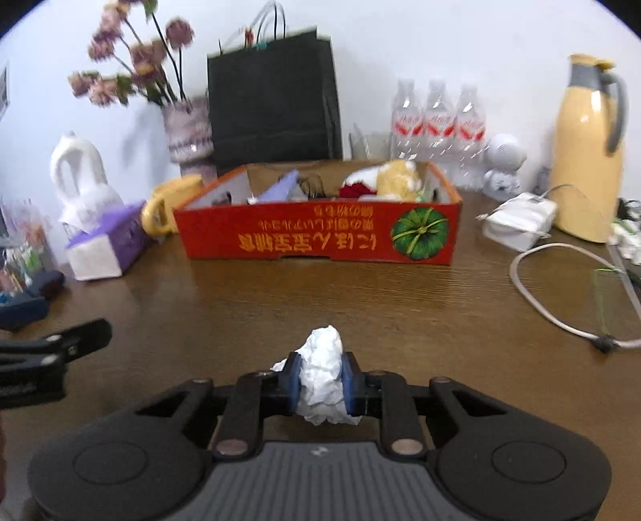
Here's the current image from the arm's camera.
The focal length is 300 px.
Let me know the depth of pixel x=194, y=58. (in millimeters) Roughly is fine. Say it as you would aloud.
five hundred twenty-three millimetres
Depth of pixel x=498, y=308 from the viewer? (in millimeters) Roughly is fine. Say it as you would aloud.
two hundred thirty-five millimetres
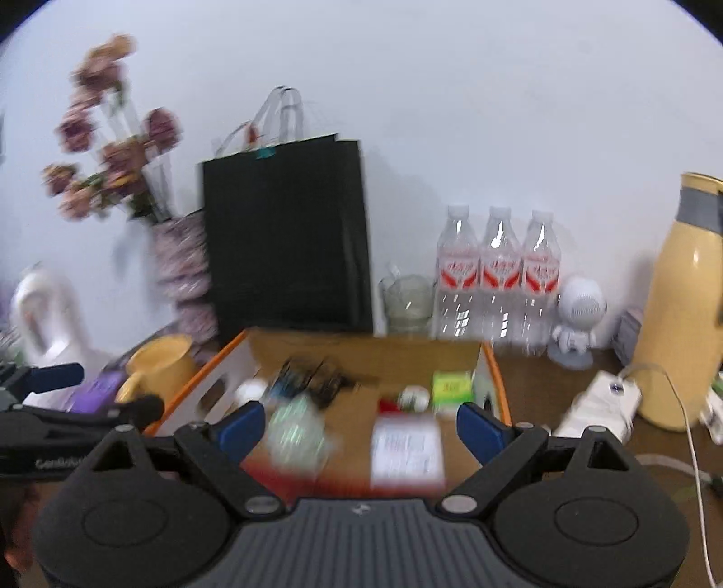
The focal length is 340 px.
Let me know the depth of pixel x=96, y=339. (in millimeters) Roughly is fine. Say it as you would aloud.
nine hundred fourteen millimetres
Depth of pixel x=325, y=250 from the viewer? (in millimeters) Roughly is fine. Say it as you would aloud.
four hundred thirty-one millimetres
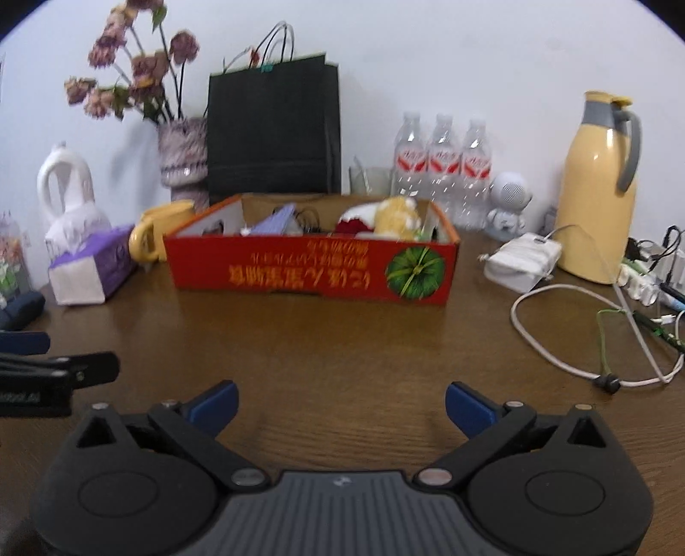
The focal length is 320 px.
Let me know the depth of pixel x=160, y=389. (in millimeters) Roughly is fine. Say it as you would aloud.
two hundred thirteen millimetres
Depth of pixel x=484, y=160 from the viewer? (in millimeters) Roughly is fine. Say it as you would aloud.
four hundred ninety-six millimetres
